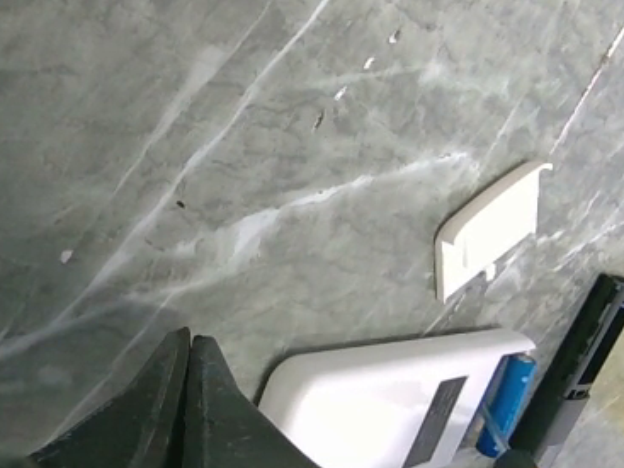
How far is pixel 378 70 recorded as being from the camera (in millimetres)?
168

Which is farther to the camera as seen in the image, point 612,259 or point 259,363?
point 612,259

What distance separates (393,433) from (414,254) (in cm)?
6.2

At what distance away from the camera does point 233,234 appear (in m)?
0.157

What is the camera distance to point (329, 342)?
0.202 metres

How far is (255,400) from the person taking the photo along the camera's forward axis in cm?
19.0

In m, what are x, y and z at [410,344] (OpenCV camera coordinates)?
(0.032, 0.037, 0.228)

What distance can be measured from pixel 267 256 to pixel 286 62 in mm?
48

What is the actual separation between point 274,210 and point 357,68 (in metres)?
0.039

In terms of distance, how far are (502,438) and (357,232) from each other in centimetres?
14.3

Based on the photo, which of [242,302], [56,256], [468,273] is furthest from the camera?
[468,273]

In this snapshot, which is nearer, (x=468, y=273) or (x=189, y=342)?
(x=189, y=342)

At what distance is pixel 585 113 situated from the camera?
0.250 m

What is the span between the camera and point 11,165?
0.113 m

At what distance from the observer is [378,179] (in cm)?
18.6

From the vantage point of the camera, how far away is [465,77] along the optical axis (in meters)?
0.194

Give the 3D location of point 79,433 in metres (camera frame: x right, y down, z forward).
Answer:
(-0.031, 0.027, 0.085)

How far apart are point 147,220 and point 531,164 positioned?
0.142 metres

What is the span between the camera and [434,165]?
0.201 m

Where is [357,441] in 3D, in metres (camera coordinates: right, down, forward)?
(0.014, 0.066, 0.212)

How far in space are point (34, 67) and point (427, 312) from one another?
161 millimetres

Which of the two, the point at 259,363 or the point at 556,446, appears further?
the point at 556,446

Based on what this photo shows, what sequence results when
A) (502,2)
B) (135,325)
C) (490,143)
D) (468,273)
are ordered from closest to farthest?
1. (135,325)
2. (502,2)
3. (490,143)
4. (468,273)
